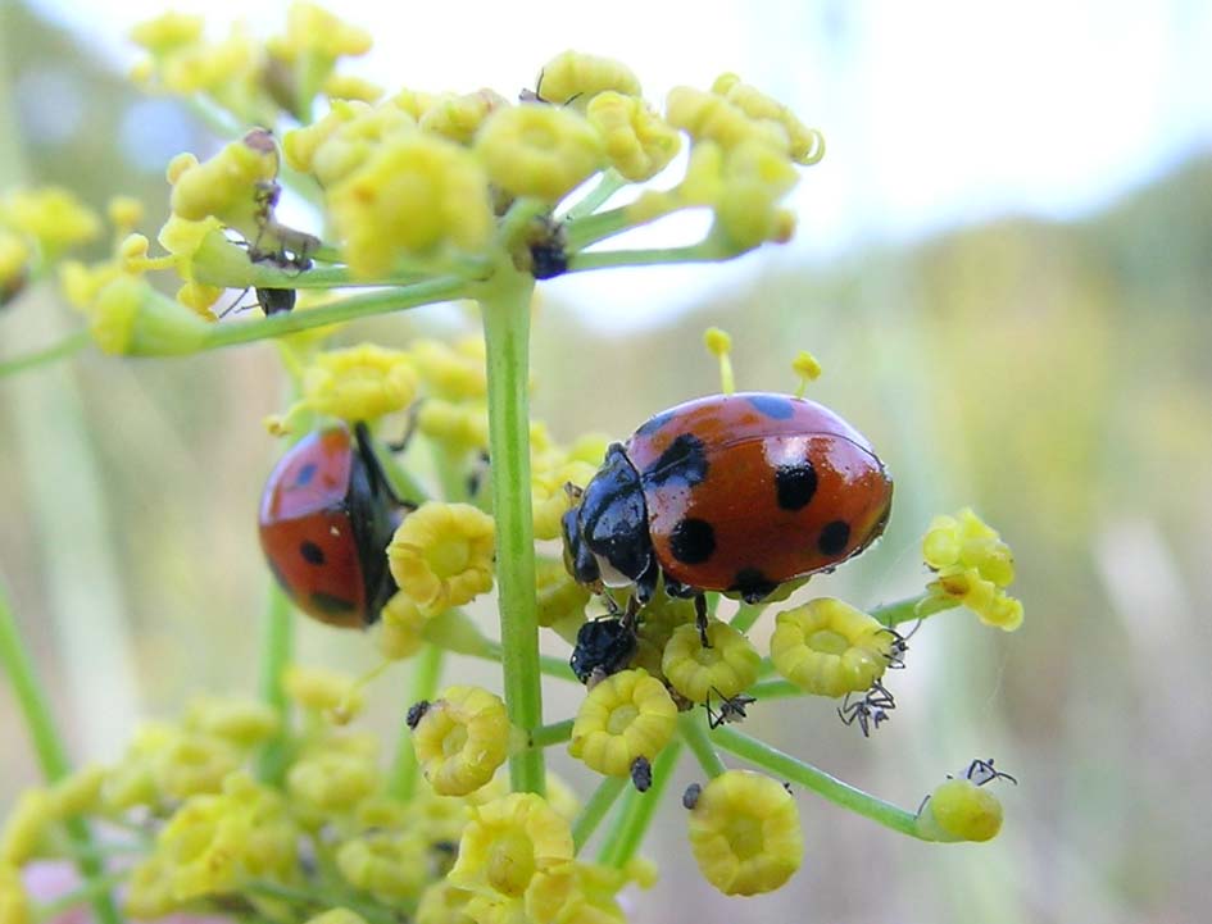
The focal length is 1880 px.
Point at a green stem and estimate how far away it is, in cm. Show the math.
Position in the image: (514, 513)
Edges: (503, 267), (526, 790)
Apparent size = √((526 − 503)² + (790 − 267)²) = 524 px
Physical size ≈ 1.1 cm
Distance = focal length × physical size / apparent size = 1880 × 1.1 / 524 = 3.9 cm
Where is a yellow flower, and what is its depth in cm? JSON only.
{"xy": [411, 203], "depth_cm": 3.3}
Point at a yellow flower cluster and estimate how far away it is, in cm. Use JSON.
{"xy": [971, 568], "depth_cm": 4.2}
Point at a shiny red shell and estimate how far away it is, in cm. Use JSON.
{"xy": [756, 490], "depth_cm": 4.3}
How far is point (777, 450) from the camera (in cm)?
4.4
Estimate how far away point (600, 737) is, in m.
0.038
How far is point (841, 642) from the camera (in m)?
0.040
